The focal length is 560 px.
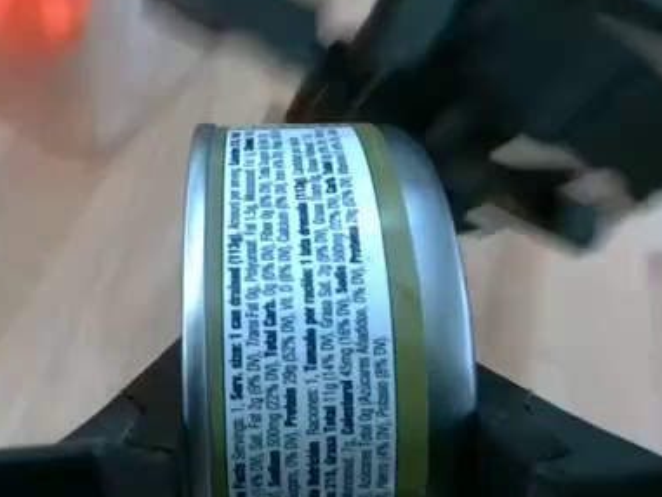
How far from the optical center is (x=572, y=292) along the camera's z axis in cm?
30.3

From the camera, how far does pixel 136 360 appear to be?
0.21m

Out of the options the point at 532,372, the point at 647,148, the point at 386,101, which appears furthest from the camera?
the point at 532,372

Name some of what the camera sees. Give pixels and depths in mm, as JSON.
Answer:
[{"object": "silver tin can", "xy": [322, 329], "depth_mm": 73}]

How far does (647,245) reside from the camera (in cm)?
34.2

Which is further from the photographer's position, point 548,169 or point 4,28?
point 4,28

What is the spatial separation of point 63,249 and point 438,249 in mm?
188

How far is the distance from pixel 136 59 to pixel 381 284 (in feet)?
0.85

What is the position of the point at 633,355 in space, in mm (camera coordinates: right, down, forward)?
(148, 53, 295)

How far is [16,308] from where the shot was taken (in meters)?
0.20

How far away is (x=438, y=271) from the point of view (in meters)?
0.08

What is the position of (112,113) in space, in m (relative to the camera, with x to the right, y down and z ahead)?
(-0.107, -0.066, 0.263)

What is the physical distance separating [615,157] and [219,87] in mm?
205

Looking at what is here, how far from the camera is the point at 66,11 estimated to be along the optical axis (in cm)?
22.0

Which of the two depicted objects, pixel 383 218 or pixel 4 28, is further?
pixel 4 28

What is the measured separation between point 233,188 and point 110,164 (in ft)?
0.62

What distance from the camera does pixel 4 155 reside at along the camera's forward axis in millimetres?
232

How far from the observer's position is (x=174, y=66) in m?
0.29
